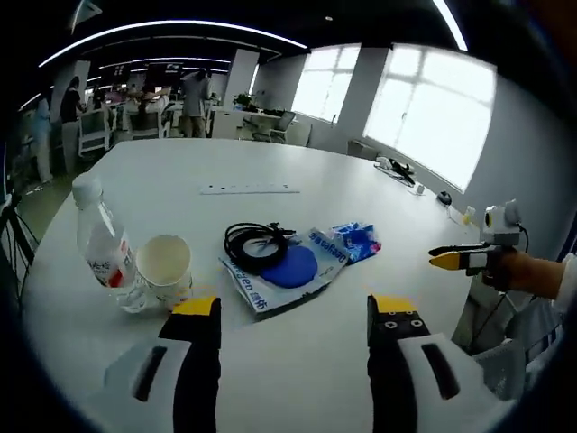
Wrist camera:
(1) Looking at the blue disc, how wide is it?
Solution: 5.5 cm.
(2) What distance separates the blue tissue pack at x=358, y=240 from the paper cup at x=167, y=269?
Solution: 37.7 cm.
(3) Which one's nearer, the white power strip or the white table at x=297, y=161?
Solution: The white power strip.
